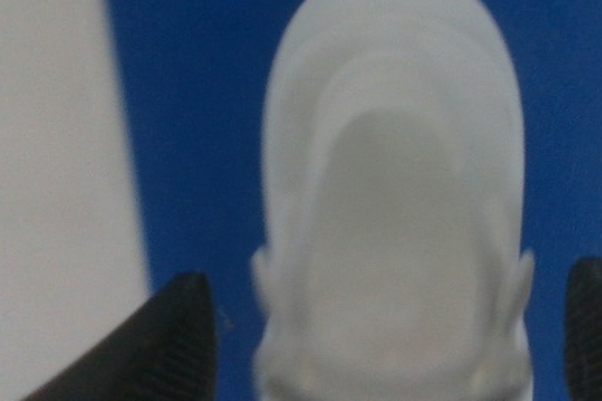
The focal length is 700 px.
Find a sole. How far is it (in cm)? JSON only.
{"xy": [393, 215], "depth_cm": 16.3}
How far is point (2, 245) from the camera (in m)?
0.183
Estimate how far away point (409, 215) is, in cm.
16.3
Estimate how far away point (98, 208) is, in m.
0.180
